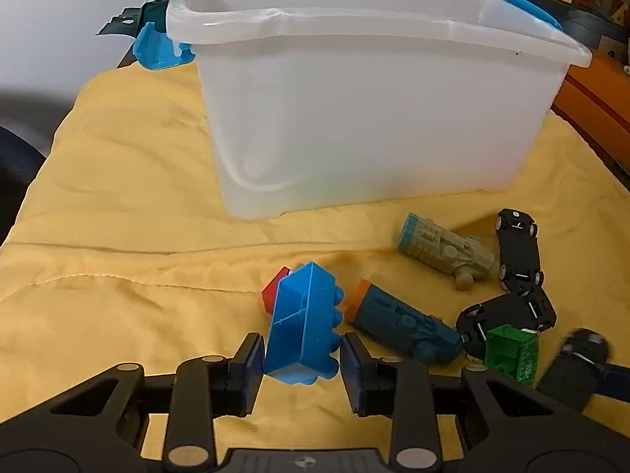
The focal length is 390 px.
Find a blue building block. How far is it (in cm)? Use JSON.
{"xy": [304, 325], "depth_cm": 14.7}
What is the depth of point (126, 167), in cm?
28.9
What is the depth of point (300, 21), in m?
0.148
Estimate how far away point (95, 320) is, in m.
0.195
